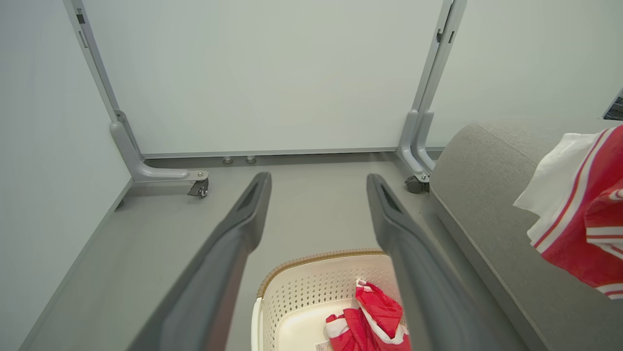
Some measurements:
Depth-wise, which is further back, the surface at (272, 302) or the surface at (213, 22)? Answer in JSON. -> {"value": "surface at (213, 22)"}
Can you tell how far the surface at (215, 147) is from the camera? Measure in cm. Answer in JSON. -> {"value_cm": 80.9}
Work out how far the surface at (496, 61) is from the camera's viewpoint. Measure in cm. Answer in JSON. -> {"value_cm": 78.9}
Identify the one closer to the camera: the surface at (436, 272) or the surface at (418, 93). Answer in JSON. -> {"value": "surface at (436, 272)"}
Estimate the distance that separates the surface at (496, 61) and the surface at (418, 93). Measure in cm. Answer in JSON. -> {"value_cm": 28.3}
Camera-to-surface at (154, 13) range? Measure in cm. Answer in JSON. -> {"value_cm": 56.7}
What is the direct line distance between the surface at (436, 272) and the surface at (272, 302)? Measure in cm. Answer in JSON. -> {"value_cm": 43.0}
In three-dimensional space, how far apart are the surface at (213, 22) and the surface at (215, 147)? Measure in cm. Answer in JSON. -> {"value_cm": 37.6}
